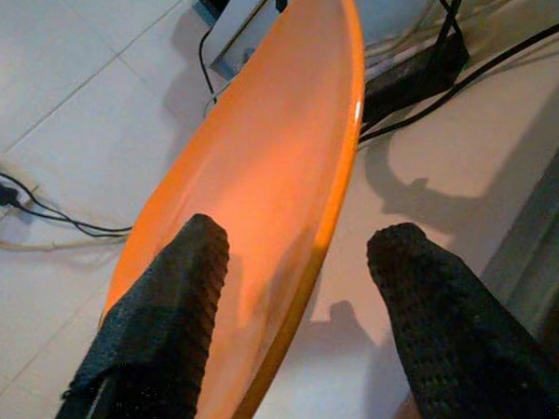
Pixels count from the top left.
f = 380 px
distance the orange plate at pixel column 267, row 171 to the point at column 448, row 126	22.5 cm
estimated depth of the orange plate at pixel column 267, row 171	17.0 cm
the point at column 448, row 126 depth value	32.5 cm
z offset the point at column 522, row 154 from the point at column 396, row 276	15.0 cm
